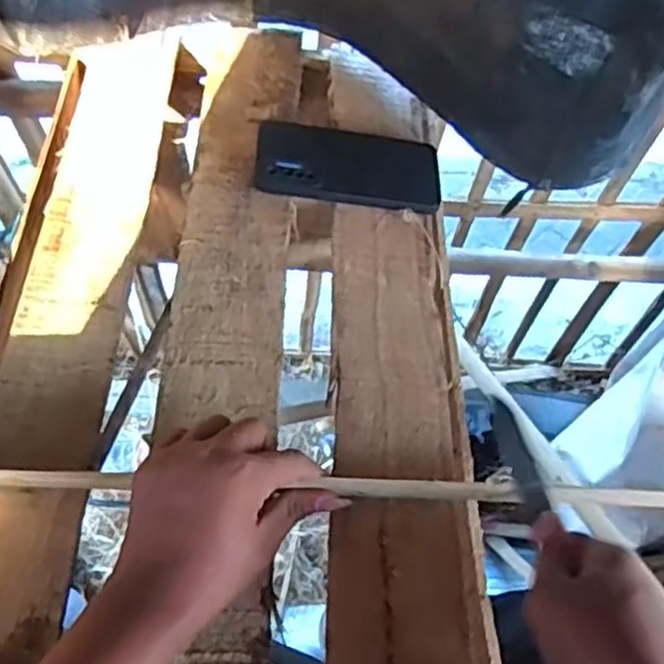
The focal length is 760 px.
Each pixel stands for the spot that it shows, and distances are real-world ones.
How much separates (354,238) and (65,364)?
24.7 cm

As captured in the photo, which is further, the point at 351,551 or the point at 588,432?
the point at 588,432

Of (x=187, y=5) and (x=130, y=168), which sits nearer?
(x=130, y=168)

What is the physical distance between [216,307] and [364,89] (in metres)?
0.291

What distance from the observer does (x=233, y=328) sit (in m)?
0.562

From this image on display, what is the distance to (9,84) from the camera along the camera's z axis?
2.716ft

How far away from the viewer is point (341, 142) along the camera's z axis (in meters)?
0.667

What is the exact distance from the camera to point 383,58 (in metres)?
0.710

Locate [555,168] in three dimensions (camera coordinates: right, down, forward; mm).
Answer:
(185, -135, 632)

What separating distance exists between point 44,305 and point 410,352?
0.270 metres

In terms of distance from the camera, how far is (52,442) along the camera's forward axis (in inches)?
19.33

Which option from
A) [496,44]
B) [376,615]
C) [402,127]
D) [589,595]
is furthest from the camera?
[402,127]

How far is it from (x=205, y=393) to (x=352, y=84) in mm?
362

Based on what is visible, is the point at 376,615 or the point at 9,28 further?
the point at 9,28

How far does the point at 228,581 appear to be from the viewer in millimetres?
417

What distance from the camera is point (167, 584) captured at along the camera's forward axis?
1.298ft

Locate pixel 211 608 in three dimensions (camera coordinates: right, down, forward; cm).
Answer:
(-6.6, 15.1, 40.7)

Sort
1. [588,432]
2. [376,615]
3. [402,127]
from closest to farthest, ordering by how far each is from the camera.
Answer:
[376,615] < [402,127] < [588,432]

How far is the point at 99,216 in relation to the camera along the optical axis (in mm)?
600

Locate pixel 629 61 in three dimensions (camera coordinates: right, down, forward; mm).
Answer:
(209, -190, 538)

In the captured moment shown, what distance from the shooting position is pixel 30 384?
0.510m

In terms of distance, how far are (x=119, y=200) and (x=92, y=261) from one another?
0.062 m

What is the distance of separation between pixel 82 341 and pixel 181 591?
215 millimetres
